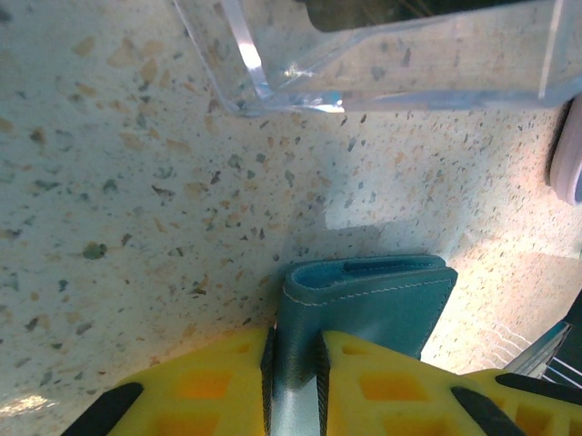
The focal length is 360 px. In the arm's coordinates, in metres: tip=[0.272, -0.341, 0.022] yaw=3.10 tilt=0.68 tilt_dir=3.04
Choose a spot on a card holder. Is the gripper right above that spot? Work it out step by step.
Card holder: pixel (373, 301)
Going straight down, the gripper lands at: (295, 347)
Error right in the picture ≈ 0.021 m
Error up in the picture ≈ 0.010 m
Picture right, in the arm's axes = (cos(yaw), sin(yaw)) = (cos(3.10), sin(3.10)) = (-0.999, 0.042)
Picture up, in the arm's axes = (-sin(yaw), cos(yaw)) = (-0.042, -0.999)
Move = error right * picture right + error up * picture up = 0.021 * (-0.999, 0.042) + 0.010 * (-0.042, -0.999) = (-0.021, -0.009) m
Target = tip + move = (0.272, -0.341) + (-0.021, -0.009) = (0.251, -0.350) m
Length of the move = sqrt((-0.021)^2 + (-0.009)^2) = 0.023 m
Lined up (within 0.02 m)? 0.023 >= 0.02, so no
